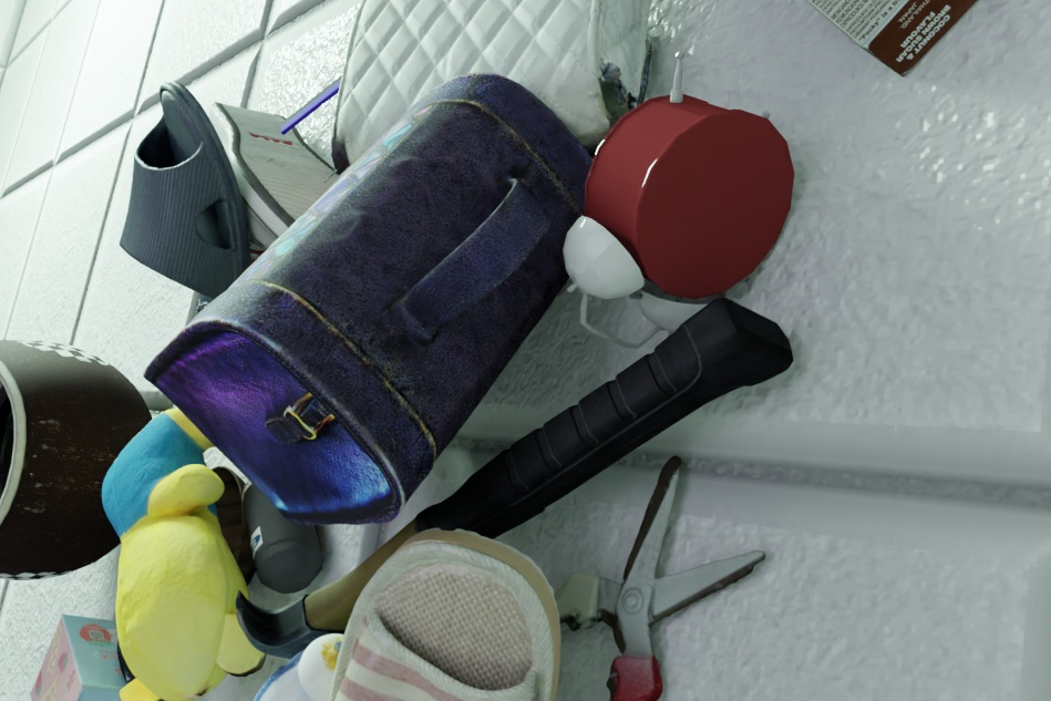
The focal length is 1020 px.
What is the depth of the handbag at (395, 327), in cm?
51.4
